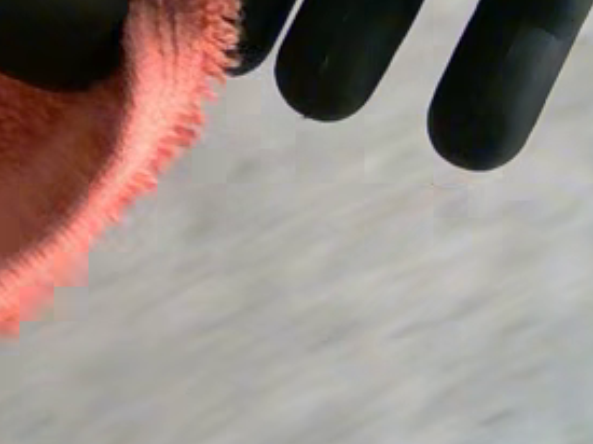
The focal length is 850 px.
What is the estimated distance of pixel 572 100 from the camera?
2.390ft

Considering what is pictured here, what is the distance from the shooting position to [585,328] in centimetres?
76.2

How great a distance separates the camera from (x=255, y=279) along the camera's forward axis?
60.2cm

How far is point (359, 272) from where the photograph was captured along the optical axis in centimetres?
64.4

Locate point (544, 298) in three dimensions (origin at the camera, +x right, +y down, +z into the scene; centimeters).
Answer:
(20.4, 6.2, 73.5)

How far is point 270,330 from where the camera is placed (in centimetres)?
61.3

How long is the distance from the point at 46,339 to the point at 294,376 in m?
0.185

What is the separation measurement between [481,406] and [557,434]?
3.51 inches

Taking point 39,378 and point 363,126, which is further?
point 363,126

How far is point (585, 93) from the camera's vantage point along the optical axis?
73.6 cm

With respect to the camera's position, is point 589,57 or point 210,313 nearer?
point 210,313

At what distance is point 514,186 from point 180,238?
0.959 ft

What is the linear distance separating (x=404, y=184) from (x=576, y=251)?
0.616 feet

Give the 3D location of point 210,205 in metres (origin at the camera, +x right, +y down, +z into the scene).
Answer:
(-0.059, -0.012, 0.578)

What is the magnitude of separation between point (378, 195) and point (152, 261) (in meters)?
0.183

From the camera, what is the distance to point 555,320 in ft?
2.441

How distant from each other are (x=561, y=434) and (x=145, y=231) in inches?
16.45

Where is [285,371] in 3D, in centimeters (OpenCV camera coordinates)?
(-0.9, 10.6, 62.3)

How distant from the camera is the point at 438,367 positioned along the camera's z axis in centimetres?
68.9

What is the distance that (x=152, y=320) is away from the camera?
0.567m

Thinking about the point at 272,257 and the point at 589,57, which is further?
the point at 589,57
